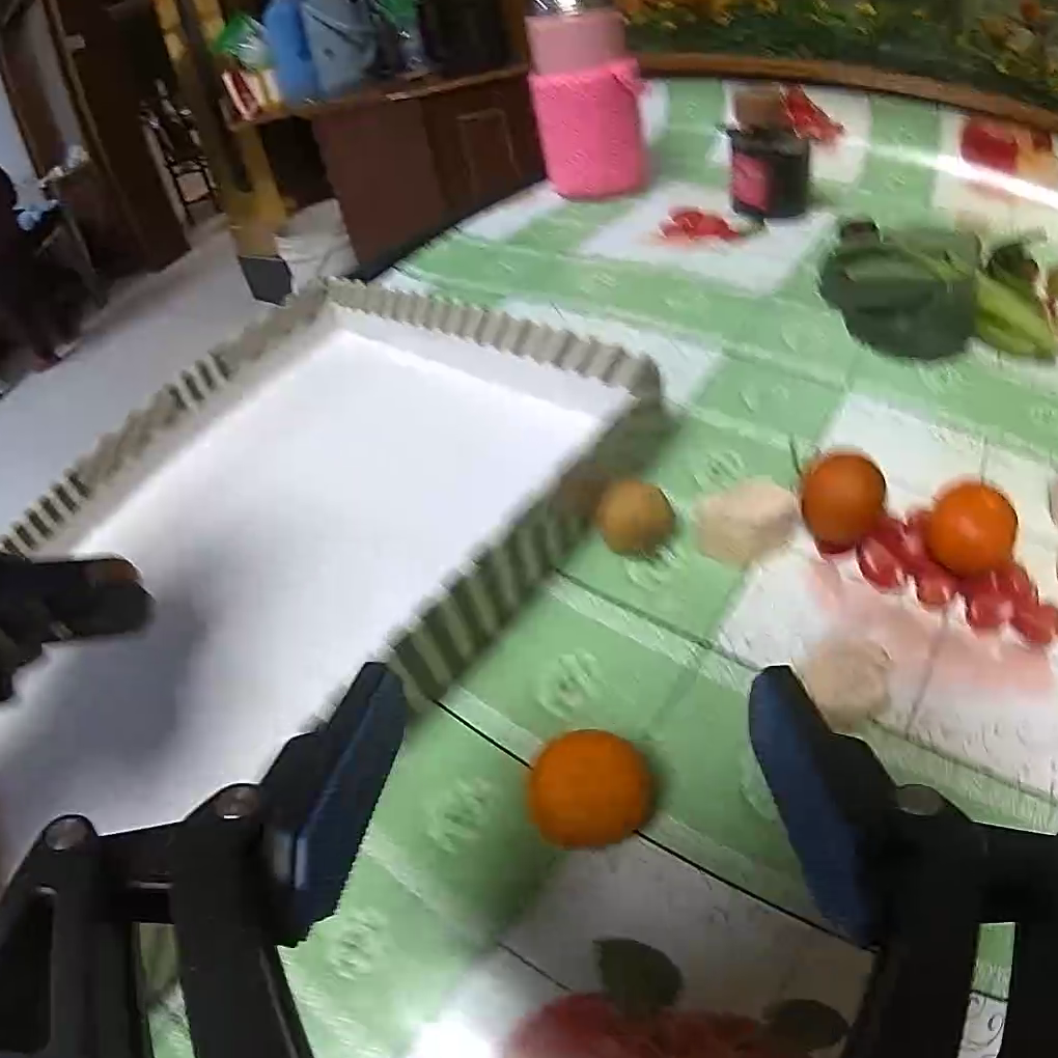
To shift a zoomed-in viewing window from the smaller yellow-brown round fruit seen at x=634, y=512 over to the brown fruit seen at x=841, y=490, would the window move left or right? right
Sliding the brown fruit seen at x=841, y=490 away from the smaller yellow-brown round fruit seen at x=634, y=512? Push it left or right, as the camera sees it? right
